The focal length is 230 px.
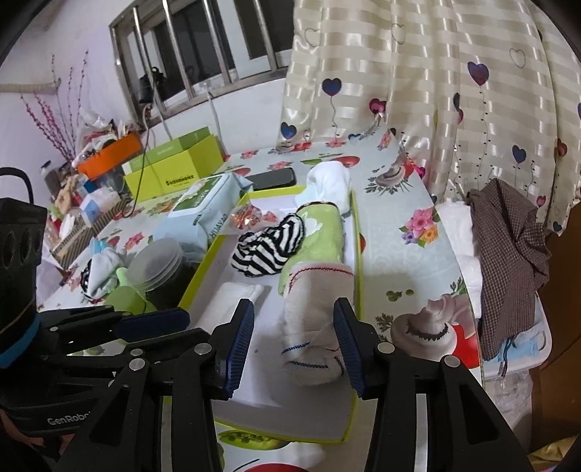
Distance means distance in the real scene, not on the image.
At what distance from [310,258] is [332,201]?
0.092 metres

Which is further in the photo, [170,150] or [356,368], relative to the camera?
[170,150]

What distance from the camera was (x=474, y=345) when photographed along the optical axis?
0.113 meters

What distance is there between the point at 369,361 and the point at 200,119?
0.732 metres

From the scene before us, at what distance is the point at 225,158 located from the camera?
0.650 m

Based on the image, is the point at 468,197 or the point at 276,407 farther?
the point at 468,197

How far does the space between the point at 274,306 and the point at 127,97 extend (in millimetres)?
920

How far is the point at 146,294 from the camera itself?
0.183 metres

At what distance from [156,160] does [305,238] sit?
488 millimetres

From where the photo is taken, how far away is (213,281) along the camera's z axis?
0.754 feet

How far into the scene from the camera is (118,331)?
114 mm

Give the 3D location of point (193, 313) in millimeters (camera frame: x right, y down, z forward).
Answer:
(-92, 72, 193)

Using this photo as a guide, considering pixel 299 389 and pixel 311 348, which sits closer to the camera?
pixel 311 348

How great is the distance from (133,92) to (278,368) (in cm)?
97.3

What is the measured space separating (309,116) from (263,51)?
276 millimetres

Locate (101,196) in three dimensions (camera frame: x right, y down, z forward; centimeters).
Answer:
(-63.2, -14.1, 56.2)

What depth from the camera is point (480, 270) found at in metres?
0.325

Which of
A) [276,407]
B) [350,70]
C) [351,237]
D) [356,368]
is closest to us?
[356,368]

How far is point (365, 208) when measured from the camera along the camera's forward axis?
29.8 centimetres

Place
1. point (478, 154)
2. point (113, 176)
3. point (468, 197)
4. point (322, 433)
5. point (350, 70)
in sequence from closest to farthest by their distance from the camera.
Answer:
point (322, 433), point (350, 70), point (478, 154), point (468, 197), point (113, 176)

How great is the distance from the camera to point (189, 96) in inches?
22.34

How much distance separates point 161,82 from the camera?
0.562m

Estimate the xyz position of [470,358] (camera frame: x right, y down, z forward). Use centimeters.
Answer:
(13.2, 8.7, 11.0)
